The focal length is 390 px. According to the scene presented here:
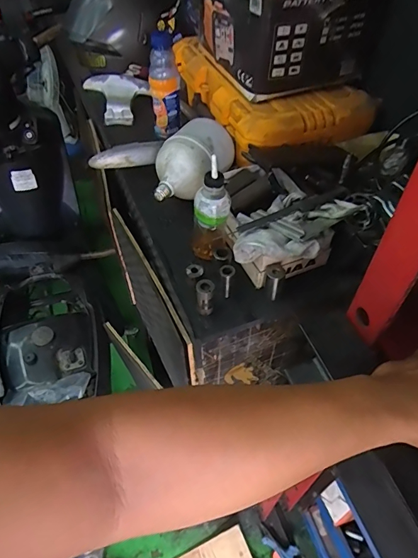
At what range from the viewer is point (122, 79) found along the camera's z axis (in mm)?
981

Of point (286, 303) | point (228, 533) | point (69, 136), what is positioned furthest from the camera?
point (69, 136)

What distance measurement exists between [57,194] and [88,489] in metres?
1.538

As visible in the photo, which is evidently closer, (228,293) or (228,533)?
(228,293)

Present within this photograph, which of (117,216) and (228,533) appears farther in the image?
(228,533)

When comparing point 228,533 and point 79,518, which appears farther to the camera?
point 228,533

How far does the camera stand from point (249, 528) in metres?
1.214

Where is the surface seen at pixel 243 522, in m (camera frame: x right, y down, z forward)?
(0.108, 0.753, 1.219)

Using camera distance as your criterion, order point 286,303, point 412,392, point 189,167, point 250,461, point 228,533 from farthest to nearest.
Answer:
point 228,533, point 189,167, point 286,303, point 412,392, point 250,461

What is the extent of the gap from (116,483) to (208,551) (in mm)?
1142

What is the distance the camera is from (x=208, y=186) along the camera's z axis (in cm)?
59.8

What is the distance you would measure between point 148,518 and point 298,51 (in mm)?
769

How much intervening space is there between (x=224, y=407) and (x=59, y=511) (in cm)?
12.5

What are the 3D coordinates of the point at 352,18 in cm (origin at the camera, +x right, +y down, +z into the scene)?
(26.2, -47.7, 72.1)

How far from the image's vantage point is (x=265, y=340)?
0.676 m

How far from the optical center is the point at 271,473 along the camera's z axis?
289mm

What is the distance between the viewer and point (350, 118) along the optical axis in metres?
0.784

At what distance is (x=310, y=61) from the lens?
752 mm

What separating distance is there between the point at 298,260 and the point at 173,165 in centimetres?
27.6

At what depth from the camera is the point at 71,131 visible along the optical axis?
8.148 feet

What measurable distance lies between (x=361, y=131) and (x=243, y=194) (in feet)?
1.088

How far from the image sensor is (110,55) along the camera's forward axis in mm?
999

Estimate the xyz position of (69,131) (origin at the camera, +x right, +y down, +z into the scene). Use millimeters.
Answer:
(-881, -933, 2490)
